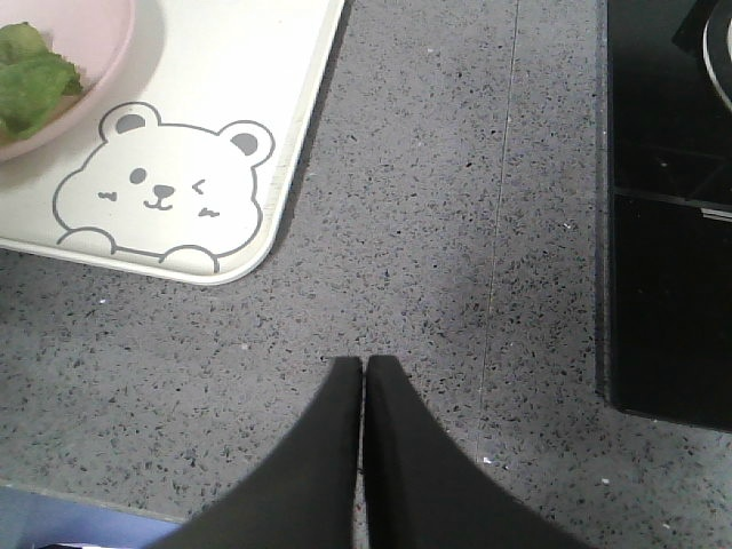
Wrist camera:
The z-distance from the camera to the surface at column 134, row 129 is 33.5 centimeters.
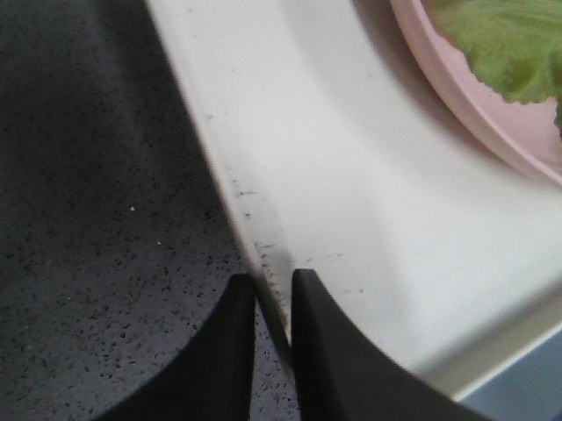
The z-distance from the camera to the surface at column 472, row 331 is 15.1 centimeters.
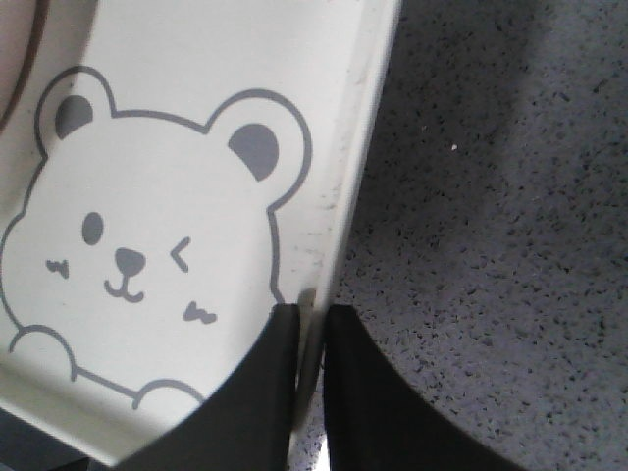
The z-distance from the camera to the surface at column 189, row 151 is 16.5 centimeters.
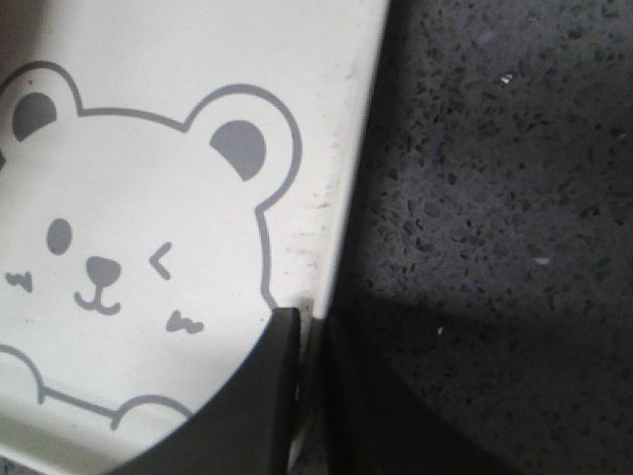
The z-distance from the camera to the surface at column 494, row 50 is 9.1 centimeters.
